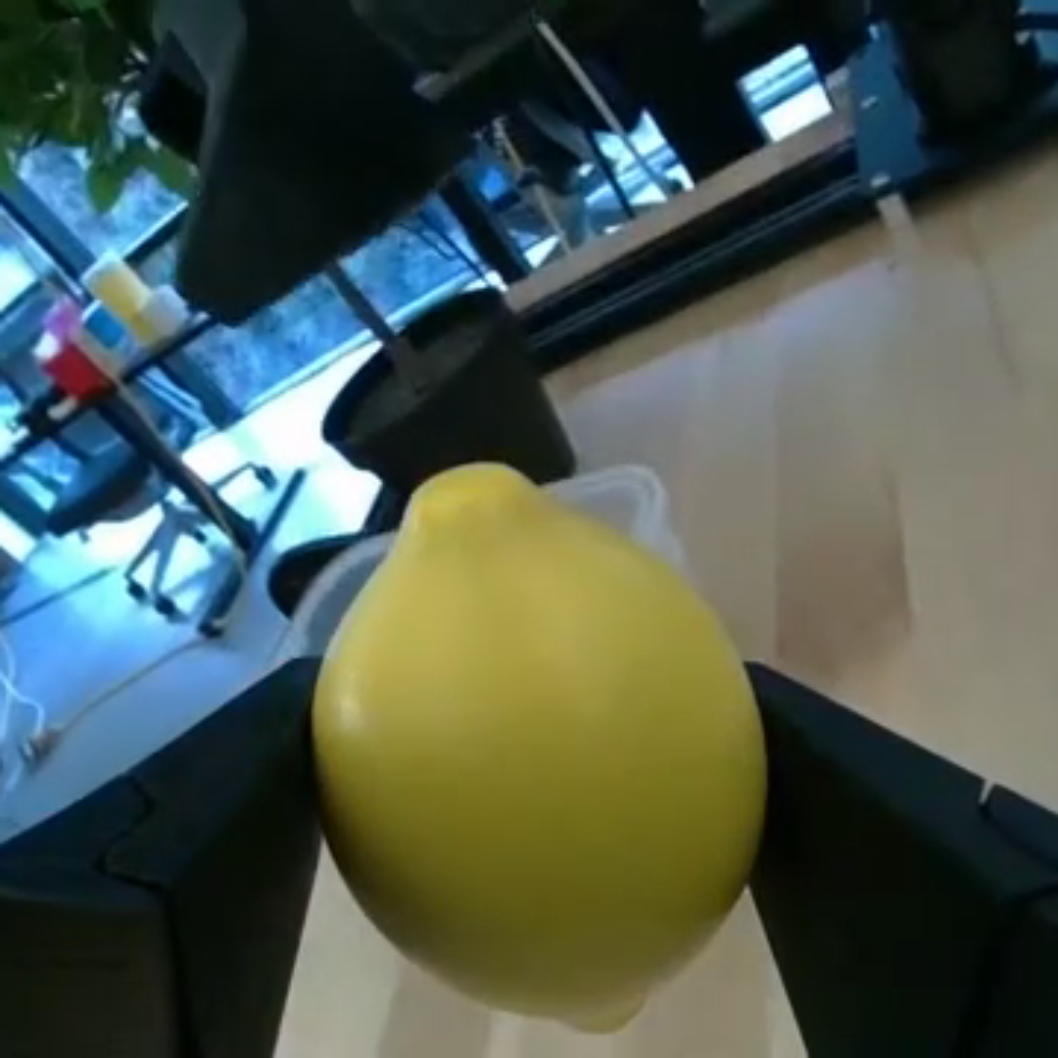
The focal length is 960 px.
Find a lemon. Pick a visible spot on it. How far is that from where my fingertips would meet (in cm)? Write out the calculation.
Where the fingertips would meet: at (532, 705), depth ≈ 11.0 cm
Lemon: at (536, 724), depth ≈ 8.4 cm
Forward = object depth - fingertip depth = 8.4 - 11.0 = -2.6 cm
Right of the fingertips ≈ -0.2 cm
Down from the fingertips ≈ -0.3 cm
Straight-line distance = √(forward² + right² + down²) = √((-2.6)² + (-0.2)² + (-0.3)²) = 2.6 cm
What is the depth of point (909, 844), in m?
0.07
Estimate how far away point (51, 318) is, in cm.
232.2
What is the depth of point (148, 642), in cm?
305.0
